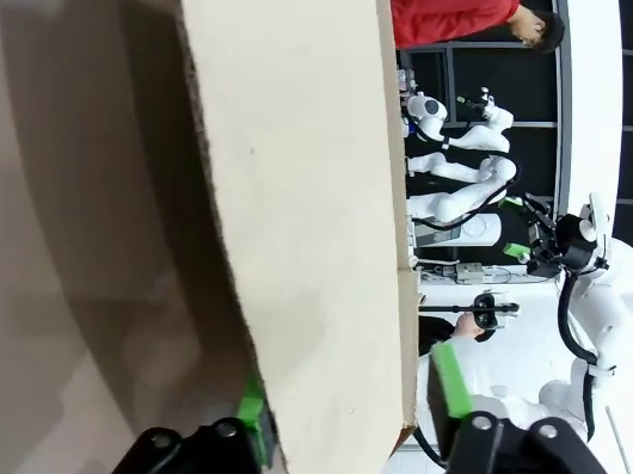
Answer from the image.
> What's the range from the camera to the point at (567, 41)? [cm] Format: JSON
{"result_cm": 336.9}
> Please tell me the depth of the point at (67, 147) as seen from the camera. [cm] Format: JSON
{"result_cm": 13.3}
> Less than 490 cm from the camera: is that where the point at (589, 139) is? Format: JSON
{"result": true}
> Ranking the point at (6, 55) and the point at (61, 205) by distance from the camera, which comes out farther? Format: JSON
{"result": "point at (61, 205)"}
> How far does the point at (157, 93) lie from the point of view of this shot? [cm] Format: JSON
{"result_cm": 18.1}
